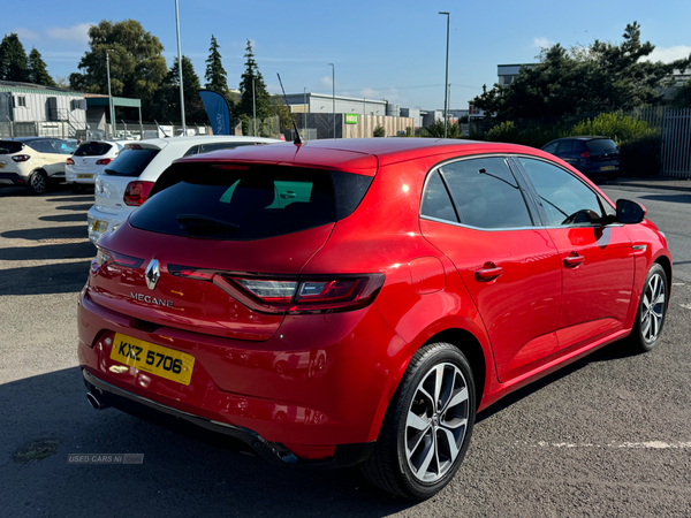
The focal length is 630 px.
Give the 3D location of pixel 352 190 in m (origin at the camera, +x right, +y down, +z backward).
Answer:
(0.03, -0.30, -2.78)

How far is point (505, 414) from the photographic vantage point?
152 inches

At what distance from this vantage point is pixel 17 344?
5117 mm

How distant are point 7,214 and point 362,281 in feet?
46.4

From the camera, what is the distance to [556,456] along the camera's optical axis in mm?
3328

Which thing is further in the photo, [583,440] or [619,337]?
[619,337]

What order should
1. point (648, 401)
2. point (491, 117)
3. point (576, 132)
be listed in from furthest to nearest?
point (491, 117), point (576, 132), point (648, 401)

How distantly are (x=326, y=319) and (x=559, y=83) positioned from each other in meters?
39.9

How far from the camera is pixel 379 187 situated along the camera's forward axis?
9.35 feet

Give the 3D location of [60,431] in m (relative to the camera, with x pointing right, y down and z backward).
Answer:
(-1.61, 0.97, -3.55)

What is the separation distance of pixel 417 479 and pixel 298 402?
0.76m

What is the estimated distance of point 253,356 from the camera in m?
2.47

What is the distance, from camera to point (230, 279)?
2553 millimetres

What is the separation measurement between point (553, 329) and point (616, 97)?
37.9 meters

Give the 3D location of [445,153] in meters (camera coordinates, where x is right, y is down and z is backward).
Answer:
(0.52, -0.55, -3.29)

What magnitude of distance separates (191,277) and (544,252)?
1.98m

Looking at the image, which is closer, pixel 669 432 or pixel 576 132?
pixel 669 432

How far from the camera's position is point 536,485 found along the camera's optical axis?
304 cm

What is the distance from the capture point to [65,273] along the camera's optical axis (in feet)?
26.1

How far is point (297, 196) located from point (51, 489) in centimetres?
181

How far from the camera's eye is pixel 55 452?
3.30 metres

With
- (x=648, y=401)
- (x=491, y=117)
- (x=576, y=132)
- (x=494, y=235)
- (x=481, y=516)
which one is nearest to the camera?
(x=481, y=516)

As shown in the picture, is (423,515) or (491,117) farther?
(491,117)
